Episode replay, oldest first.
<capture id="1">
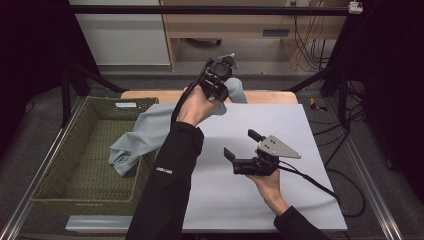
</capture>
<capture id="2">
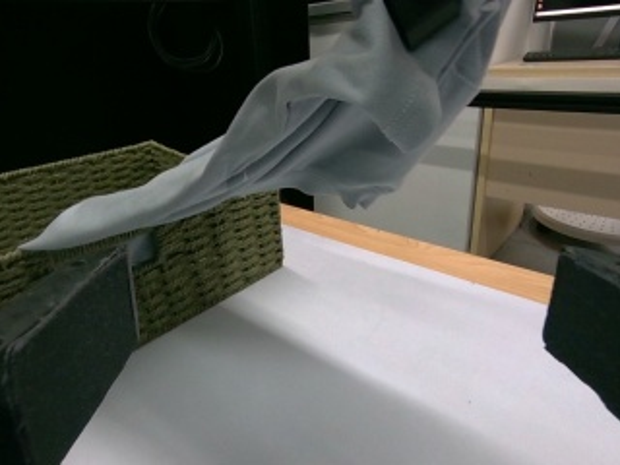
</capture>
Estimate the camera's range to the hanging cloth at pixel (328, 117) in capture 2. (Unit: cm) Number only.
20.4
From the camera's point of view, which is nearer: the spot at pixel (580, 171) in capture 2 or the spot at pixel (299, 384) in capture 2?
spot at pixel (299, 384) in capture 2
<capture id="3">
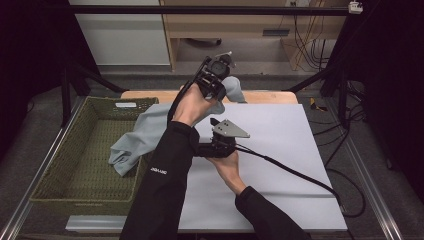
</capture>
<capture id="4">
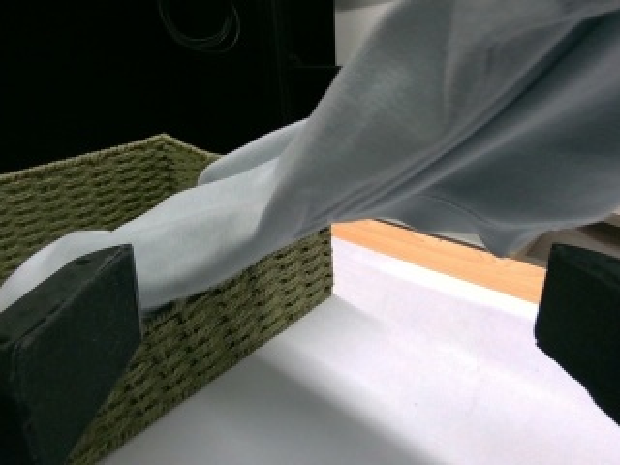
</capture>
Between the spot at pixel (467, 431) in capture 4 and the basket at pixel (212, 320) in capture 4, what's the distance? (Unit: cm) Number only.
17.2
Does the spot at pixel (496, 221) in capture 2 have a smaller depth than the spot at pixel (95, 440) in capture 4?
No
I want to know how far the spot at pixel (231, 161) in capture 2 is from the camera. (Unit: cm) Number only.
21.5
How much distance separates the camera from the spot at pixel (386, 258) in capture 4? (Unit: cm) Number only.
42.5
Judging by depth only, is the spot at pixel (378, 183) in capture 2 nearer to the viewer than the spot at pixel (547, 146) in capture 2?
Yes
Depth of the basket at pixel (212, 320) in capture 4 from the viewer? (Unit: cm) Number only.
28.1
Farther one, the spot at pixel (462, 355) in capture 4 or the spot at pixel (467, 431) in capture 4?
spot at pixel (462, 355) in capture 4
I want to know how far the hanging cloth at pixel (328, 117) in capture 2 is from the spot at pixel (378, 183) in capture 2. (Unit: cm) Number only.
5.3
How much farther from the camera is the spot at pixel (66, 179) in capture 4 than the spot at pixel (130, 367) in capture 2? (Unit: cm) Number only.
7.7
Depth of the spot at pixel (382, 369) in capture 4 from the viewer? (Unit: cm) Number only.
29.6
